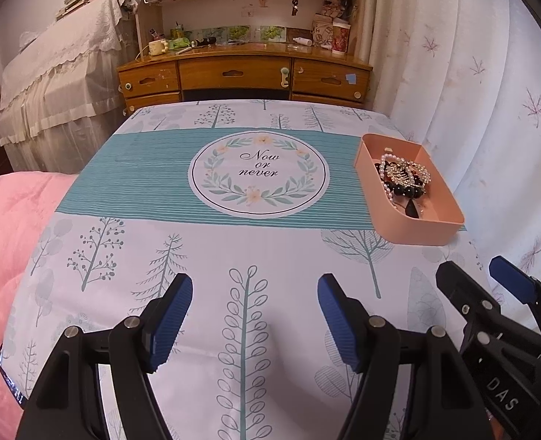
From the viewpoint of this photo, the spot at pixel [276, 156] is 338 millimetres away.
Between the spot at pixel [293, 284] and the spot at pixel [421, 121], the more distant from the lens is the spot at pixel [421, 121].
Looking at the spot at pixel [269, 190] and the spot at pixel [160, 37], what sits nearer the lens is the spot at pixel [269, 190].
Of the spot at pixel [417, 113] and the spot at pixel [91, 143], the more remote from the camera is the spot at pixel [91, 143].
